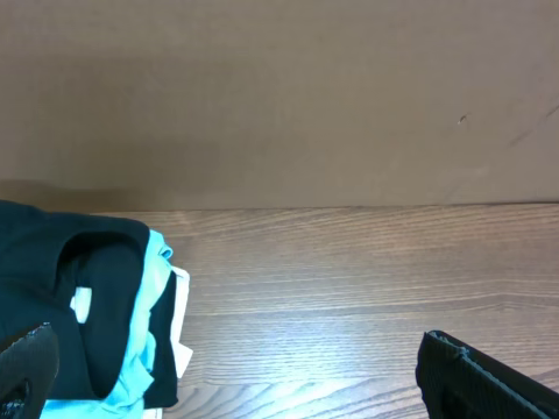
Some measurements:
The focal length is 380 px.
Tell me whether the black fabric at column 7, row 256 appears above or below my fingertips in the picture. above
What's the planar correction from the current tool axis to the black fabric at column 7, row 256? 20.5 cm to the left, 11.0 cm down
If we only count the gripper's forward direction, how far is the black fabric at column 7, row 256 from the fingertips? 20.8 cm
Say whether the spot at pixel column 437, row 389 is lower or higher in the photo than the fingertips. lower
